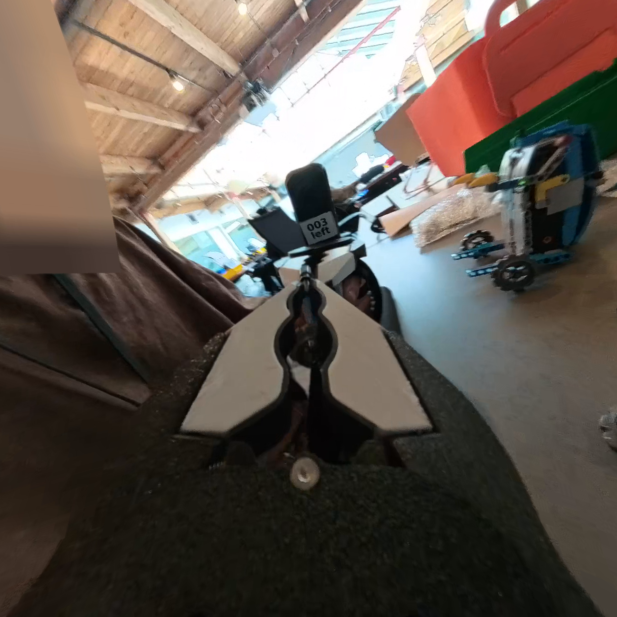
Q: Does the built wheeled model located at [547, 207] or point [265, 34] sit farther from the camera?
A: point [265, 34]
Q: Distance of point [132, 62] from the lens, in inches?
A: 123.2
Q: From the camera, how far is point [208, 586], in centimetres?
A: 3.9
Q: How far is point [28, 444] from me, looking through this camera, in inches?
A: 6.6
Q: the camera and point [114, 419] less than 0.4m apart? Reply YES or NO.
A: YES
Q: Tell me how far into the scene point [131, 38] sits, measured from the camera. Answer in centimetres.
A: 285.5
